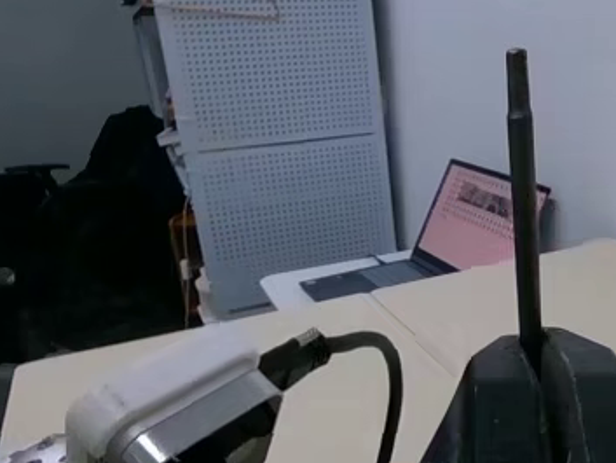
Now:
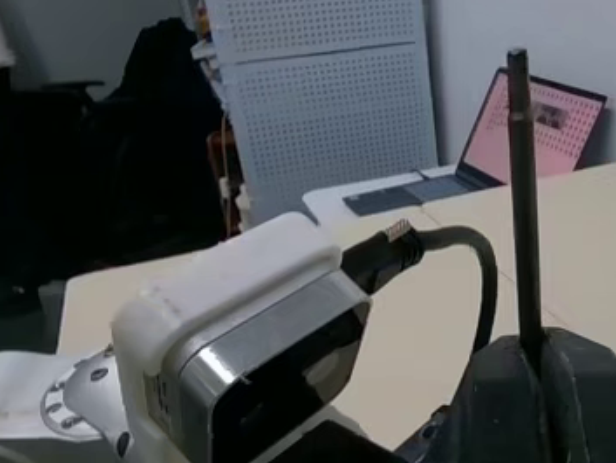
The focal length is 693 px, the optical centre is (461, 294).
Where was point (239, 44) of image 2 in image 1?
[203, 134]
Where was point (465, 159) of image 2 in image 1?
[419, 245]
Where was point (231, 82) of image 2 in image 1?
[194, 170]
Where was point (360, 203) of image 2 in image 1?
[316, 287]
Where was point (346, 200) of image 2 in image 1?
[303, 284]
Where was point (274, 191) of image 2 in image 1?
[234, 274]
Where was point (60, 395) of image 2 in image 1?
out of view
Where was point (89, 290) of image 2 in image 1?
[39, 375]
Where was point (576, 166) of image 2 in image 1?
hidden
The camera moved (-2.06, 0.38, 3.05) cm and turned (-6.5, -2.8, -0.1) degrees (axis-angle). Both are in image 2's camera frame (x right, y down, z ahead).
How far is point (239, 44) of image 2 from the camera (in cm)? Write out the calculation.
Match in image 1: (203, 134)
Lens distortion: small
With the camera's turn undone = (203, 134) rotated by (6.5, 2.8, 0.1) degrees = (233, 52)
Disparity in y = 52 - 44 = 8 px, too small to triangulate
Estimated depth ≈ 125.1 cm
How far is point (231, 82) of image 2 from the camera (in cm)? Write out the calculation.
Match in image 1: (194, 170)
Lens distortion: small
With the camera's turn undone = (194, 170) rotated by (6.5, 2.8, 0.1) degrees = (226, 89)
Disparity in y = 89 - 82 = 7 px, too small to triangulate
Estimated depth ≈ 127.4 cm
